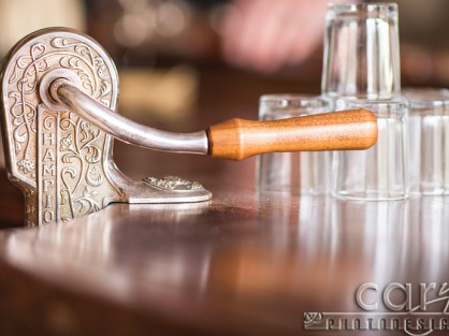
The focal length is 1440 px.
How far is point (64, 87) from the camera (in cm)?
74.6
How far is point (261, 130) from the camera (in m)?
0.767
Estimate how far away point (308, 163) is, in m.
0.826
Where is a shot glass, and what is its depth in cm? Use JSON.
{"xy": [434, 142], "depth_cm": 83.6}
